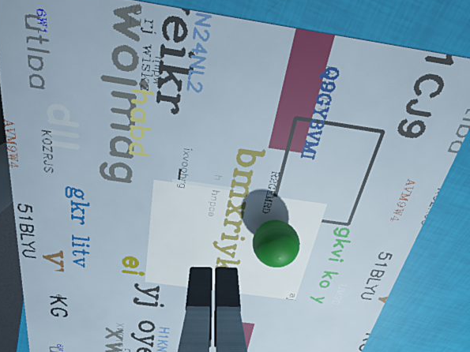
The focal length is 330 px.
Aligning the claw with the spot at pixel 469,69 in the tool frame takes 18.5 cm right and 5.5 cm up.
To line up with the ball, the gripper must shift right.
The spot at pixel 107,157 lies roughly 18.2 cm from the fingertips.
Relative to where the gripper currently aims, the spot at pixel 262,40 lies 3.3 cm right and 7.5 cm up.
